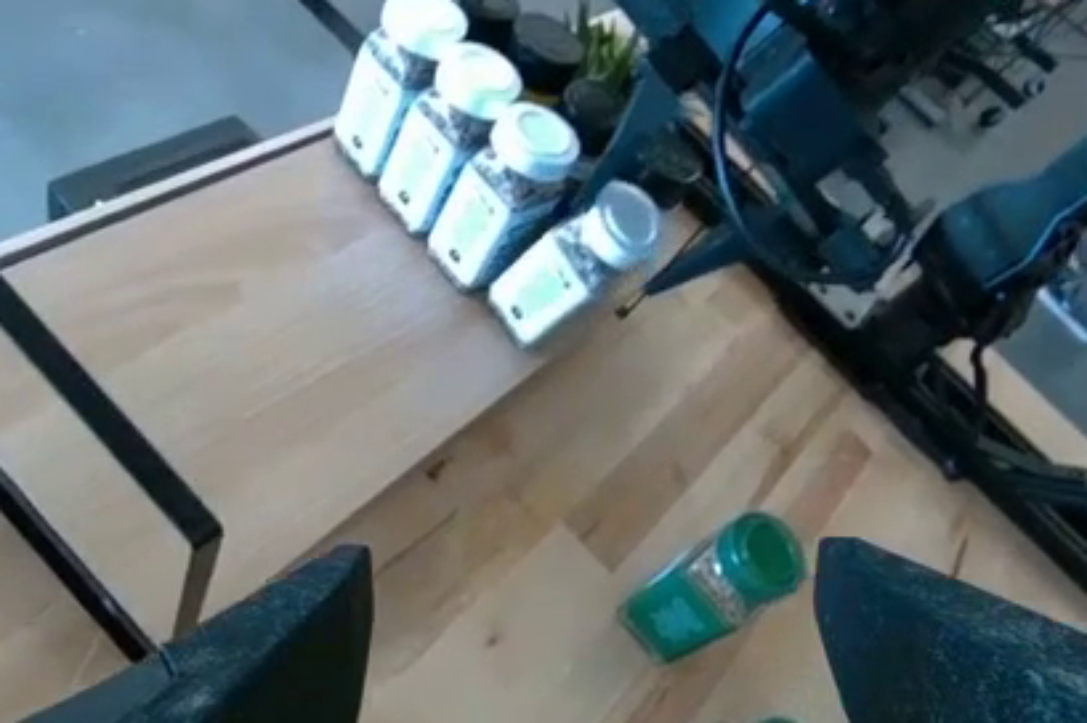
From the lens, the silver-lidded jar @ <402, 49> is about 0.452 m away.
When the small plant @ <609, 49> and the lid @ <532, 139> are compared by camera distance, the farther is the small plant.
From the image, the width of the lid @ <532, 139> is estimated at 0.044 m.
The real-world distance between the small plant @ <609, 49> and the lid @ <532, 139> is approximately 0.216 m.
